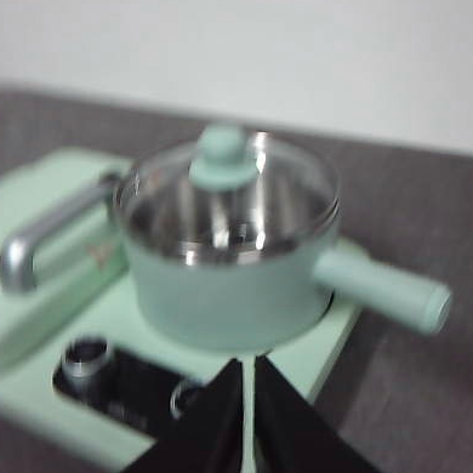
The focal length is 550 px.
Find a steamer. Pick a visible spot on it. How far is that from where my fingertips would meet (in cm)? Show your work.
Where the fingertips would meet: at (250, 375), depth ≈ 12.3 cm
Steamer: at (231, 284), depth ≈ 33.5 cm
Ahead = object depth - fingertip depth = 33.5 - 12.3 = 21.2 cm
Right of the fingertips ≈ -1.0 cm
Down from the fingertips ≈ -0.5 cm
Total distance = √(ahead² + right² + down²) = √(21.2² + (-1.0)² + (-0.5)²) = 21.2 cm
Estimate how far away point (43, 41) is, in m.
0.930
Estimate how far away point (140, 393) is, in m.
0.348
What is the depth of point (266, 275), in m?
0.336
